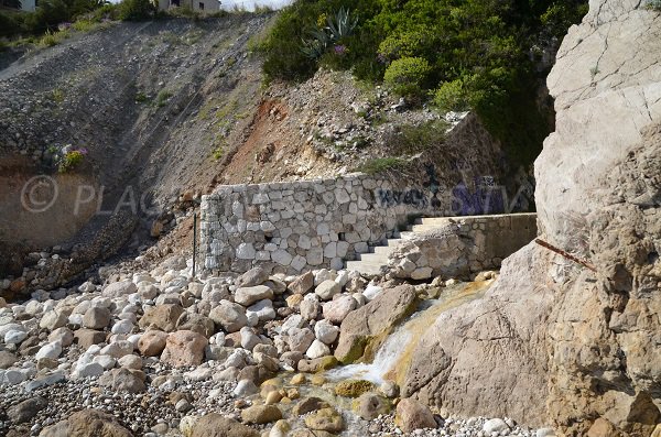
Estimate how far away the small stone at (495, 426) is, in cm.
530.9
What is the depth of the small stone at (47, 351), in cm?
796.5
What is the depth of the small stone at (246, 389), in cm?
660.9
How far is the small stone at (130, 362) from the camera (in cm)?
730.9
